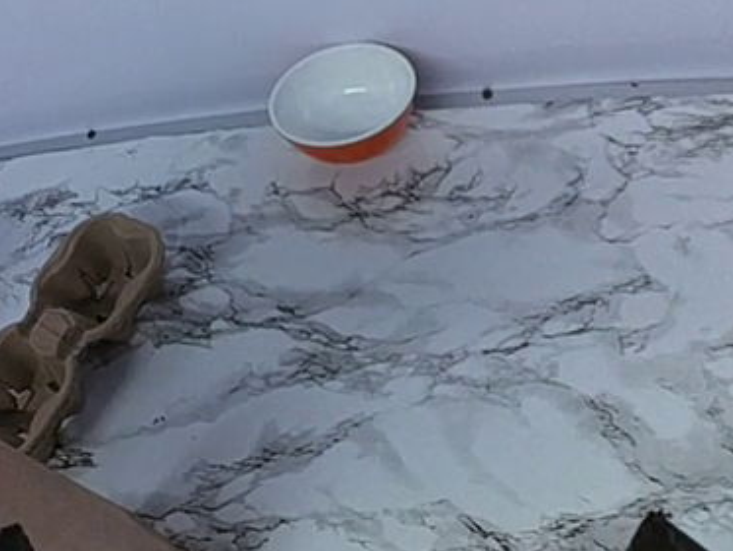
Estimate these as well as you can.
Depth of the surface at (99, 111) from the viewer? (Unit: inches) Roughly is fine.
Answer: about 26 in
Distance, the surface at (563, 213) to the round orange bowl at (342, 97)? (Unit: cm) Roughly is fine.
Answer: about 21 cm
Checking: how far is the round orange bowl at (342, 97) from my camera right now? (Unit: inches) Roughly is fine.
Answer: about 22 in
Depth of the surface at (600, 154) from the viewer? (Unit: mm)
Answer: about 497 mm
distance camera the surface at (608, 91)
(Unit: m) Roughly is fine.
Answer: about 0.53 m
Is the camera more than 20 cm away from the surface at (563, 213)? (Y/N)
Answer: Y
